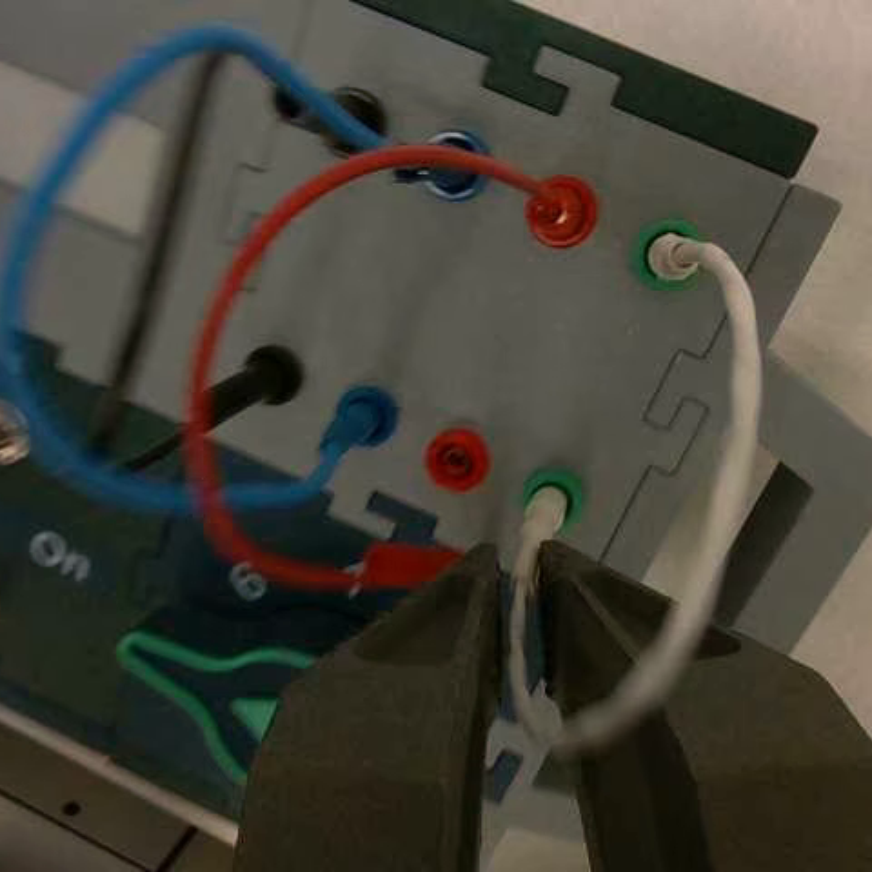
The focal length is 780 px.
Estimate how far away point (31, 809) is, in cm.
44.1
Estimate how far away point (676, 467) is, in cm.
15.7
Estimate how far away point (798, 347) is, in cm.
22.8
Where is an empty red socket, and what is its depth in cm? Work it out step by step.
Pixel: (455, 460)
Edge pixels: (424, 460), (491, 460)
Size in the image = 491 - 424 = 67 px
Physical size ~ 1.4 cm
Depth = focal length * physical size / size in the image = 780 * 1.4 / 67 = 16.3 cm
